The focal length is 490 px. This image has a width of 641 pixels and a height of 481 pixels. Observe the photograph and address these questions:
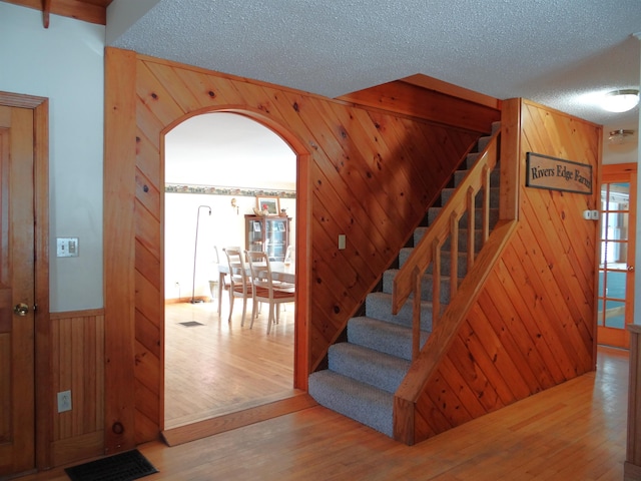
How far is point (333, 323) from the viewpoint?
3865 millimetres

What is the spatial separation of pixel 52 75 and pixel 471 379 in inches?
123

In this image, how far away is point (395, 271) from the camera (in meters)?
4.10

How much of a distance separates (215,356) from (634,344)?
139 inches

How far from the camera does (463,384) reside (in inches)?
129

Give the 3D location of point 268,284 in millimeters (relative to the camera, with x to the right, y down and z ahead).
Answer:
(-620, 524, 5918)

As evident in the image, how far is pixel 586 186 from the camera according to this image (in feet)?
14.5

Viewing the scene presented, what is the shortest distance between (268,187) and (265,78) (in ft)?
21.9

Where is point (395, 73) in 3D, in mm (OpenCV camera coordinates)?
(471, -1054, 3109)

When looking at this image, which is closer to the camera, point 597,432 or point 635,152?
point 597,432

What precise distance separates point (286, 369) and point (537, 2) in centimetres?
334

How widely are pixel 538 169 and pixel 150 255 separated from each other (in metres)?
2.96

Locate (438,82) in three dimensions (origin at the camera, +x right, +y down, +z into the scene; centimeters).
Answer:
(105, -141, 441)

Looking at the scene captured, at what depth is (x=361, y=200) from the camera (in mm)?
4008

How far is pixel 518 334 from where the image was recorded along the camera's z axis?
12.2 feet

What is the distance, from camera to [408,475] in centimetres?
258

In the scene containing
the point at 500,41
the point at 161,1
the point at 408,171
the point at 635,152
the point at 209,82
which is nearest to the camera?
the point at 161,1

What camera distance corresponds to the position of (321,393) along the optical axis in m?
3.56

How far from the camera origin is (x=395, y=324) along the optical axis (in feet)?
12.5

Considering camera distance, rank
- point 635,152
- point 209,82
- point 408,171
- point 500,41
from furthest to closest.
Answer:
1. point 635,152
2. point 408,171
3. point 209,82
4. point 500,41

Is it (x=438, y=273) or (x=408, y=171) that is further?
(x=408, y=171)

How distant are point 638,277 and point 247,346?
3717mm

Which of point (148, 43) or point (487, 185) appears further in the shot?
point (487, 185)
